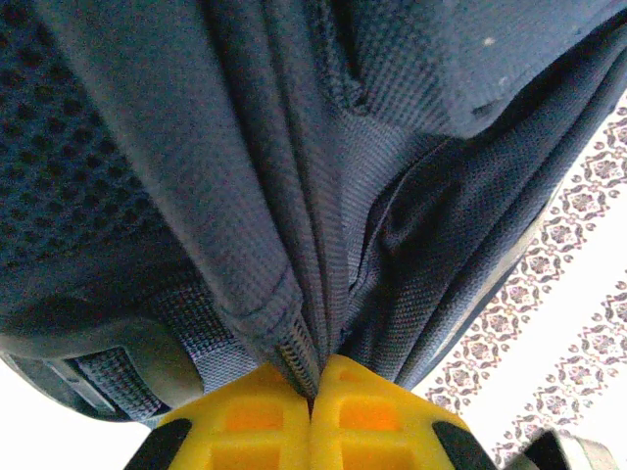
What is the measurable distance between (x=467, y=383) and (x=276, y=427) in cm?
70.5

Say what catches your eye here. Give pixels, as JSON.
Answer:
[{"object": "backpack", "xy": [295, 196]}]

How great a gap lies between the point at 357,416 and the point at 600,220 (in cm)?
69.8

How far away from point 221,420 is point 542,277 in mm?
697

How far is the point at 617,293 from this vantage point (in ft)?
1.890

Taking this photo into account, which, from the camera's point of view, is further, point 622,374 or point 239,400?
point 622,374

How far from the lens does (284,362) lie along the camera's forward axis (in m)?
0.065

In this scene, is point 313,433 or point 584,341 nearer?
point 313,433

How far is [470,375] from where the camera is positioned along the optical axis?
67.1 cm

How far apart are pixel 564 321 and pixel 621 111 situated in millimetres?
345

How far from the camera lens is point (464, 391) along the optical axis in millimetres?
673

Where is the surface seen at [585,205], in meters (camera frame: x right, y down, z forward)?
(0.448, -0.053, 0.613)

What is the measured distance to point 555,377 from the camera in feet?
1.978

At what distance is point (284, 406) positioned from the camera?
0.069m

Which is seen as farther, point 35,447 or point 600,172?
point 600,172

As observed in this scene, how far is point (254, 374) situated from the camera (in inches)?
3.12

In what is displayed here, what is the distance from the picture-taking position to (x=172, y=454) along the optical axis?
2.17 inches

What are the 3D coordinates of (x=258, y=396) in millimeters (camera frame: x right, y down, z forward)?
(-9, 29, 71)
